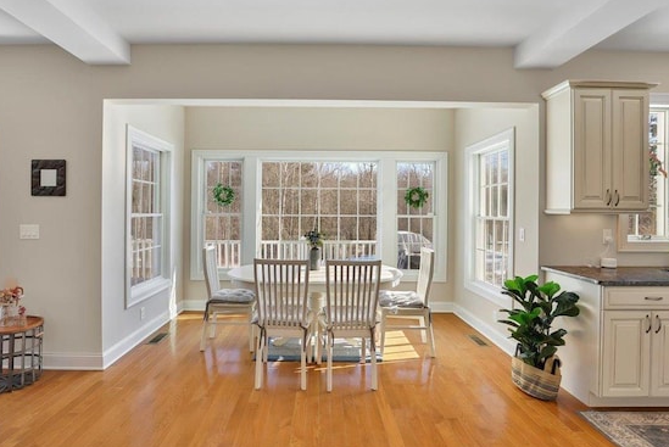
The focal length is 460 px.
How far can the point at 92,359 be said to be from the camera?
383 cm

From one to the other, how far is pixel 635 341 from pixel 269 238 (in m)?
4.21

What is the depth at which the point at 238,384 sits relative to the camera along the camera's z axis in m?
3.58

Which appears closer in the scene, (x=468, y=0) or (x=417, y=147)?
(x=468, y=0)

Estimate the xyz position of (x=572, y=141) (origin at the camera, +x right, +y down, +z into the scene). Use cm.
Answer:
(180, -62, 353)

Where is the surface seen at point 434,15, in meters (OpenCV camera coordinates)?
(0.71, -1.48, 3.25)

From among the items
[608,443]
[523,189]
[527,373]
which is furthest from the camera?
[523,189]

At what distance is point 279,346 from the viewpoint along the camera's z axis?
454 cm

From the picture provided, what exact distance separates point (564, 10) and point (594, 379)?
254cm

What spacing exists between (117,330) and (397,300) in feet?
8.67

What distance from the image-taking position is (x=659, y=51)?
4064 millimetres

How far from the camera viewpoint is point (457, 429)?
9.56 ft

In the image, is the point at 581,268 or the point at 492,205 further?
the point at 492,205

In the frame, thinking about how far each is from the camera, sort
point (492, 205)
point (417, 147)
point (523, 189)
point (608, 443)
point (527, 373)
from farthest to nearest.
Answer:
point (417, 147)
point (492, 205)
point (523, 189)
point (527, 373)
point (608, 443)

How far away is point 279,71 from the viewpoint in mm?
3785

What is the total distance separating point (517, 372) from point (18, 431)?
3428 mm

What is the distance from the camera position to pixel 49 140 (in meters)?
3.79

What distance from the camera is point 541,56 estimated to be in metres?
3.62

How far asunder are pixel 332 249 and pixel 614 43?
381 centimetres

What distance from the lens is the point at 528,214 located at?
4089 mm

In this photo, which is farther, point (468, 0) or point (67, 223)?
point (67, 223)

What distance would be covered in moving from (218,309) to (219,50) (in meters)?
2.36

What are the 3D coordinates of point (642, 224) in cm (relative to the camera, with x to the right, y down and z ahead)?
(271, 1, 413)
